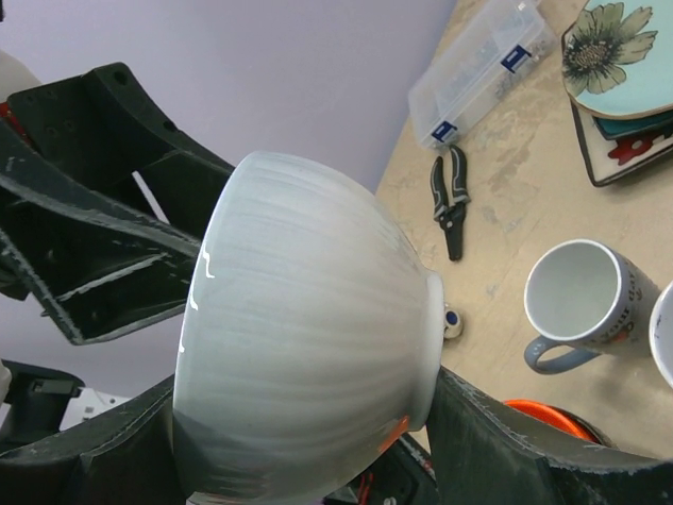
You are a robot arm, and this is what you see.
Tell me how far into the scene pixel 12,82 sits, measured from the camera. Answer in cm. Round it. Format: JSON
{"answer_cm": 20}
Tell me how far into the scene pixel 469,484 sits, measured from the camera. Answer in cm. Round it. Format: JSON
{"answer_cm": 11}
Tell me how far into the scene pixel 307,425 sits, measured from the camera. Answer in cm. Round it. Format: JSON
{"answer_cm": 11}
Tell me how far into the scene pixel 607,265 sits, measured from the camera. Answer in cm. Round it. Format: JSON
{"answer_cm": 30}
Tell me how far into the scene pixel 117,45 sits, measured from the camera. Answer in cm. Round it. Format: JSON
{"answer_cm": 63}
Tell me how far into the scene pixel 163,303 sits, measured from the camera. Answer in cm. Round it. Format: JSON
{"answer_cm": 18}
